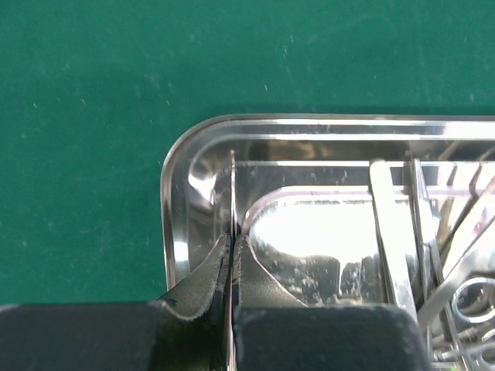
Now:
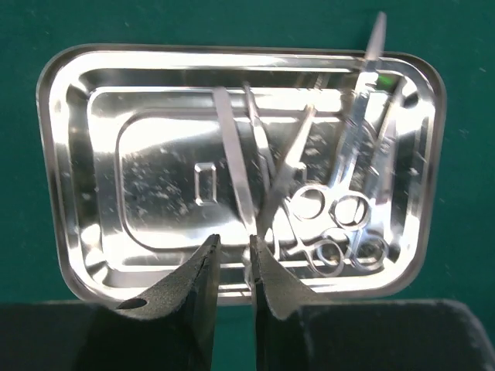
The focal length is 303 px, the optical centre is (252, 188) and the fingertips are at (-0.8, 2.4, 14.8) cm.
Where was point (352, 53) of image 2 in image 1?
out of view
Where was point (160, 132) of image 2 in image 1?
[299, 215]
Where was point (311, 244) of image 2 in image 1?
[472, 349]
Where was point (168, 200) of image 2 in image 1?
[301, 295]
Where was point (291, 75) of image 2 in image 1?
[473, 145]
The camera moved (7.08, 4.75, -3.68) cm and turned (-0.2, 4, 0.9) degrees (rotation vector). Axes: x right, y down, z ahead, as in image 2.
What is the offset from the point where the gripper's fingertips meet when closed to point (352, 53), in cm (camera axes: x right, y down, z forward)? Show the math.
Same point in image 1: out of view, so can't triangulate
Depth: about 18.5 cm
Right of the camera = (x - centre x) * depth / focal length = (352 - 252) * 18.5 / 303 = 6.1 cm
Down from the camera = (y - centre y) * depth / focal length = (53 - 188) * 18.5 / 303 = -8.2 cm
From the fingertips = (right, down, depth) - fingertips = (6.1, -8.2, 18.5) - (-0.8, 2.4, 14.8) = (6.9, -10.6, 3.7) cm
Between the fingers? no
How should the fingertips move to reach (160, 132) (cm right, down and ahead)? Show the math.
Same point in image 1: (299, 215)
Lens distortion: small
With the camera's turn undone = (299, 215) rotated by (0.2, -4, -0.9) degrees = (278, 213)
Shift in x = 278 - 160 = 118 px
Pixels from centre = 278 - 252 = 26 px
Depth = (focal length * move right - pixels from centre * move ahead) / shift = (303 * 7.08 - 26 * (-3.68)) / 118 = (2145.24 - (-95.68)) / 118 = 2240.92 / 118 = 19.0 cm
Right of the camera = (x - centre x) * depth / focal length = (160 - 252) * 19.0 / 303 = -5.8 cm
Down from the camera = (y - centre y) * depth / focal length = (132 - 188) * 19.0 / 303 = -3.5 cm
From the fingertips = (right, down, depth) - fingertips = (-5.8, -3.5, 19.0) - (-0.8, 2.4, 14.8) = (-5.0, -5.9, 4.2) cm
Between the fingers? no
